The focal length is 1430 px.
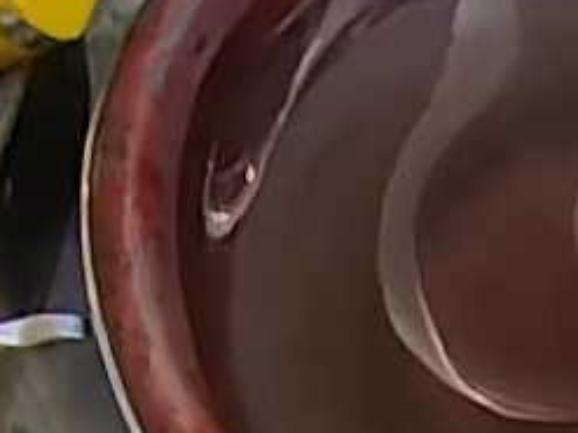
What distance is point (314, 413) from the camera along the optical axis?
437mm

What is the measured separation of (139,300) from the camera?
38.2 centimetres

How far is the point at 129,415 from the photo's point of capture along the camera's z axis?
1.200 ft

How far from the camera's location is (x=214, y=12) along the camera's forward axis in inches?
18.36

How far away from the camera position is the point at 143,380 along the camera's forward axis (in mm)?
368

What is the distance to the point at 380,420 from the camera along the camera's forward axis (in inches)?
17.75

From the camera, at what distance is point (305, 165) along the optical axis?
1.616 ft

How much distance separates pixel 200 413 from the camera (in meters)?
0.37
